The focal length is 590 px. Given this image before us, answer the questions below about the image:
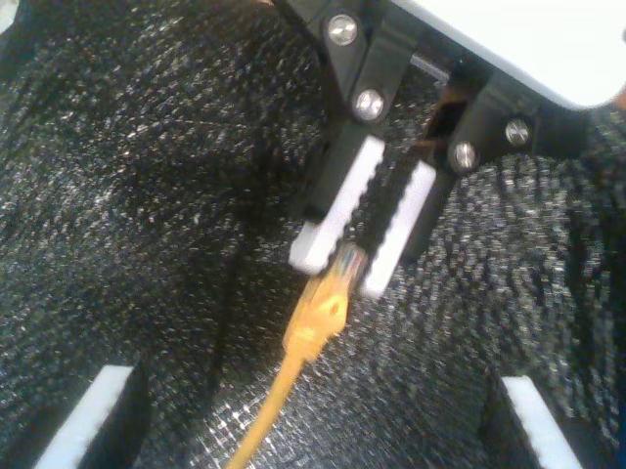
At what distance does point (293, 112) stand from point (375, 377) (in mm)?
202

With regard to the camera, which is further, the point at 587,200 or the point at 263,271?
the point at 587,200

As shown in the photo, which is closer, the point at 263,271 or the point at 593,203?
the point at 263,271

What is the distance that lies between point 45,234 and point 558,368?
383 millimetres

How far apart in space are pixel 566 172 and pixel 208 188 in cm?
27.5

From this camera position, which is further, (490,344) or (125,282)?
(490,344)

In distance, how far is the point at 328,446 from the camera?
418 mm

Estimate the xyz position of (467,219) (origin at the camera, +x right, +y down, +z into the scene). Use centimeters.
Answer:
(11.1, -1.0, 45.2)

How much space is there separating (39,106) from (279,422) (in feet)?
0.903

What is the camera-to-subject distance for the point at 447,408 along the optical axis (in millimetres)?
435

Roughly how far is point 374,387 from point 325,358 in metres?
0.041

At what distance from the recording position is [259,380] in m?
0.415

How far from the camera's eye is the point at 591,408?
1.492ft

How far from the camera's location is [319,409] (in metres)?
0.420

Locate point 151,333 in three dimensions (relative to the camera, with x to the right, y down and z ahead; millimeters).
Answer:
(-115, 69, 408)

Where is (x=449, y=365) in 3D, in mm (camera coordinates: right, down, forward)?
(95, 98, 439)

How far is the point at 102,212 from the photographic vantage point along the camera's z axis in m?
0.414

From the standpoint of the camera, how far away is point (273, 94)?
43.9 centimetres

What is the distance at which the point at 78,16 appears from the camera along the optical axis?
16.73 inches

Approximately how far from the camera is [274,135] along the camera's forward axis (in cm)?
43.6

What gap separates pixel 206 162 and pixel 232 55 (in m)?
0.083
